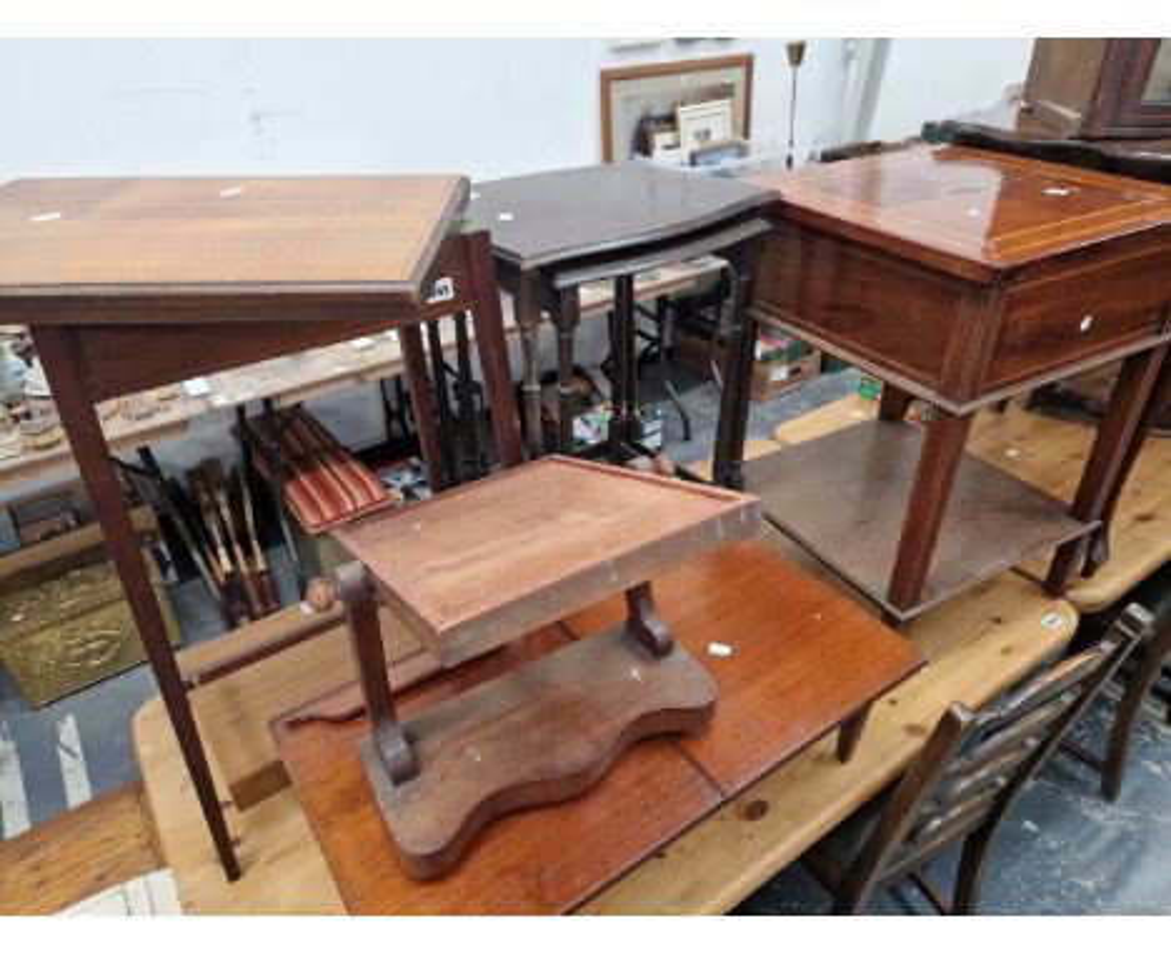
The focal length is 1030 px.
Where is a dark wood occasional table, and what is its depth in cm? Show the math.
Position in the image: (649, 777)
Endpoints: (329, 862), (889, 631)
Size in pixels = √((889 − 329)² + (862 − 631)²) = 606 px
True size ≈ 76.0 cm
Distance from the camera = focal length × true size / size in pixels = 1030 × 76.0 / 606 = 129.2 cm
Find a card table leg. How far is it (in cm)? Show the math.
Position in the image: (128, 566)
Endpoints: (48, 326), (238, 877)
Size in pixels = √((238 − 48)² + (877 − 326)²) = 583 px
True size ≈ 61.2 cm
Distance from the camera = focal length × true size / size in pixels = 1030 × 61.2 / 583 = 108.1 cm
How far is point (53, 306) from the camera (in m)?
0.94
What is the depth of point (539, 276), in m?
1.28
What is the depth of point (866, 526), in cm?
188.6
